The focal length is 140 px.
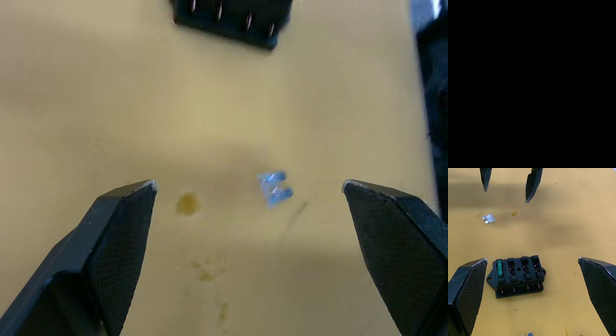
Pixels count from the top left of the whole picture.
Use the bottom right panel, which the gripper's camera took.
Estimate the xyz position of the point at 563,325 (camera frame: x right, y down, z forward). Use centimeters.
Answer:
(3.7, 8.9, 16.6)

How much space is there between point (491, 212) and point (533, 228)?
81mm

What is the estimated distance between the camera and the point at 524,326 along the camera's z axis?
16.0 cm

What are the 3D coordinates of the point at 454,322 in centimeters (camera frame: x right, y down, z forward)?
(-3.5, 3.2, 5.8)

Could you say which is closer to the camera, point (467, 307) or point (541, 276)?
point (467, 307)

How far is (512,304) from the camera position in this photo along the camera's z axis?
0.557ft

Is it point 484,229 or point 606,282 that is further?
point 484,229

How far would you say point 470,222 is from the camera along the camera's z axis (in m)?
0.22

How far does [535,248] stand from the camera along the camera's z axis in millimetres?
219

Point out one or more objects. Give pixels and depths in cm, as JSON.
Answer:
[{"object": "green fuse", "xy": [500, 268], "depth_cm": 15.8}]

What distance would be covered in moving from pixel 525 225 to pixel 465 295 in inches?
7.53

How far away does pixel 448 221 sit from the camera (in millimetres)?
216

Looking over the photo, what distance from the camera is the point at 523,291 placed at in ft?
0.58

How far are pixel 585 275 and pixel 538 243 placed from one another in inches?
5.21

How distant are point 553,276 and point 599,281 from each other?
121 millimetres

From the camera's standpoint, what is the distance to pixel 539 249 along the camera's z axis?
0.721 feet

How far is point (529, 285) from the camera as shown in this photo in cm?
17.7

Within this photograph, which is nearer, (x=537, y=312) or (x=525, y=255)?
(x=537, y=312)
